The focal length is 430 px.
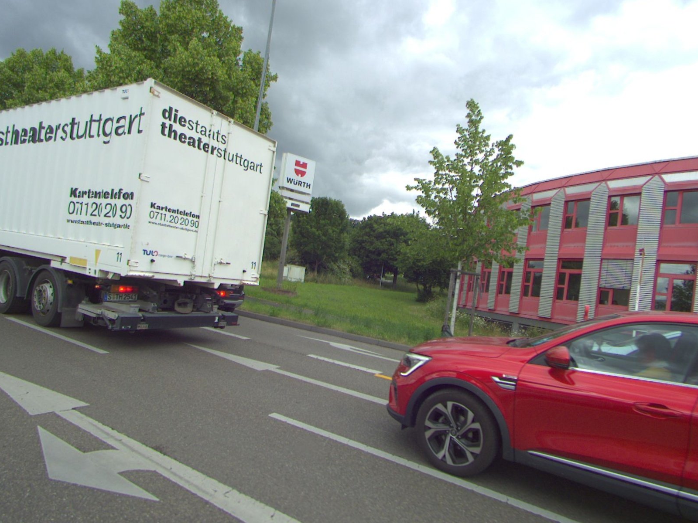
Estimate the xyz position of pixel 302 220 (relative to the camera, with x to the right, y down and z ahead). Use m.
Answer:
(-5.09, -4.30, 47.42)

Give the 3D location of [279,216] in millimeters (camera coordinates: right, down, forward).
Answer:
(-3125, -1939, 19322)

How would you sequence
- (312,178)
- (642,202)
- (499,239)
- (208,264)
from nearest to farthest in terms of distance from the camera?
(208,264) → (499,239) → (642,202) → (312,178)

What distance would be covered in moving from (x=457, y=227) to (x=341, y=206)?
38858 millimetres

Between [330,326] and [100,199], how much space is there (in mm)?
6677

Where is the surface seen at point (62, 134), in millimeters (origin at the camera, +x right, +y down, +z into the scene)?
(-4662, -1980, 6981)

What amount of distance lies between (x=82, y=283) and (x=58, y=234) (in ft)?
2.74

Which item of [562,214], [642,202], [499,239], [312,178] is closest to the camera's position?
[499,239]

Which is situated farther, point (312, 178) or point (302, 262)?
point (302, 262)

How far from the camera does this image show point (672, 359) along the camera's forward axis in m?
3.27

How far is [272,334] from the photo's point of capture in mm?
9679

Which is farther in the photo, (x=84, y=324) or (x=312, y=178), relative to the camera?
(x=312, y=178)

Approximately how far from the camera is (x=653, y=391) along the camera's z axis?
2.93m

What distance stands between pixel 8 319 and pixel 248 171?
480cm

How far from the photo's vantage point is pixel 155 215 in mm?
6018

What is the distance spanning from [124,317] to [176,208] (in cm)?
166

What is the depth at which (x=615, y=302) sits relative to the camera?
20091 mm

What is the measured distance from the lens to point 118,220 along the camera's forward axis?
19.3 feet

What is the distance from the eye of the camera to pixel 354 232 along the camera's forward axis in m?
61.9

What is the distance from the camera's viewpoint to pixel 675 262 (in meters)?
17.4

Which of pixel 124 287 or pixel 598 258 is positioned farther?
pixel 598 258

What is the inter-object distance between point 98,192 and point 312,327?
21.0 ft

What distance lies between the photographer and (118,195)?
234 inches
